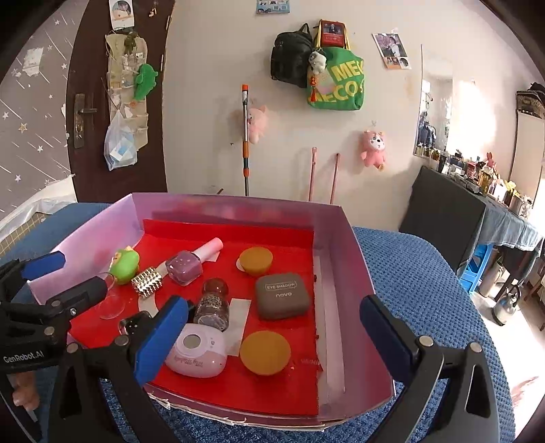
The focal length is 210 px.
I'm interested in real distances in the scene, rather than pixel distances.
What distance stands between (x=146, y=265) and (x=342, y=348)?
24.4 centimetres

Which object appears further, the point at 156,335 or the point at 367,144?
the point at 367,144

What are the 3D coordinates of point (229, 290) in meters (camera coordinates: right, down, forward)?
(-0.046, 0.058, 0.215)

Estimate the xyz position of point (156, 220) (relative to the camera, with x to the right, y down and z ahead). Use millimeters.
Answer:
(-173, -24, 275)

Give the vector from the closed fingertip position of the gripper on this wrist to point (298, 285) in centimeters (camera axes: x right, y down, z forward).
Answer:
(2.3, 1.0, 6.7)

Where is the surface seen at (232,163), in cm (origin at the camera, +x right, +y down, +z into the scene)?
(-26.8, -48.4, 130.2)

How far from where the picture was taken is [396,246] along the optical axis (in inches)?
12.02

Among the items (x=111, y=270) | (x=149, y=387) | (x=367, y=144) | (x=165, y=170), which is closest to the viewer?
(x=149, y=387)

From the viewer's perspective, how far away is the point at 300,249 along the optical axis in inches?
10.63

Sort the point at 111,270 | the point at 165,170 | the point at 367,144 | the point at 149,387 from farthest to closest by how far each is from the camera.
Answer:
the point at 165,170 → the point at 367,144 → the point at 111,270 → the point at 149,387

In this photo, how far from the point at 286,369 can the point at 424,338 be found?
11.4cm

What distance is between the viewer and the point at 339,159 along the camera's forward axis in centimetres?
121.0

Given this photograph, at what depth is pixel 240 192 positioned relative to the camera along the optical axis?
4.617 feet

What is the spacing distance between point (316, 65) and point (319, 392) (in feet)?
3.870

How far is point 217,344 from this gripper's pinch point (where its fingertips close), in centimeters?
6.2

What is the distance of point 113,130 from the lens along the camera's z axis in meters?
0.699

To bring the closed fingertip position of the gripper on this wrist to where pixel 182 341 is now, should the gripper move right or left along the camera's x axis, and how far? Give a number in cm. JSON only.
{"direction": "left", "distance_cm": 7.0}

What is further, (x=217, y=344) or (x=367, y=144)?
(x=367, y=144)

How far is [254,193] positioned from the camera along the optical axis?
4.581 ft

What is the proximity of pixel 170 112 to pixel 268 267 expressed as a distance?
145.4 centimetres

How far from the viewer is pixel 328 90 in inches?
34.54

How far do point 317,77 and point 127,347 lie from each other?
1.194m

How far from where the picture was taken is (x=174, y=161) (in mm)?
1326

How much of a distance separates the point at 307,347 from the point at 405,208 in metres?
1.526

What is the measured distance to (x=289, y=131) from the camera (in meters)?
1.156

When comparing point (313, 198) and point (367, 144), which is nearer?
point (367, 144)

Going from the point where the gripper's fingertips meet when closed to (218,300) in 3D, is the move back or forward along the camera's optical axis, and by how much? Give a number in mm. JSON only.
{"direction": "forward", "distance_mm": 42}
